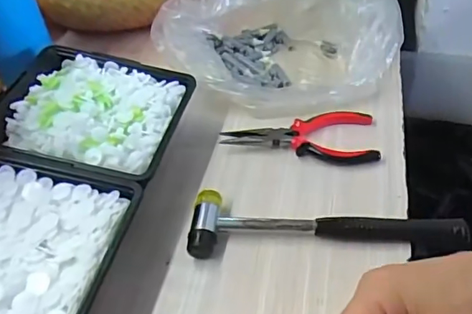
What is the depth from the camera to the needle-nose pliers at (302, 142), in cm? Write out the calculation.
Opposite edges: (219, 134), (380, 159)
Physical span parallel to the image plane ≈ 17.0 cm
Apparent span = √((380 − 219)² + (159 − 134)²) = 163 px
Focal length ≈ 500 px
Distance = focal length × physical span / apparent span = 500 × 17.0 / 163 = 52.1 cm
